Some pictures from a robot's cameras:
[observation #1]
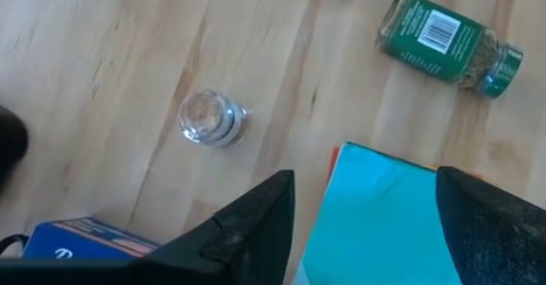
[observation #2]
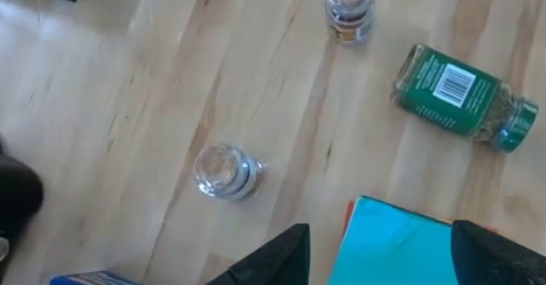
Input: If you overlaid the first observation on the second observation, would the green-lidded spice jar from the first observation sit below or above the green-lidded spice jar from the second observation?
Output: Above.
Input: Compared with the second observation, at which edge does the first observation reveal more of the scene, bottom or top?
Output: Bottom.
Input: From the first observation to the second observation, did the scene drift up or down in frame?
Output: Down.
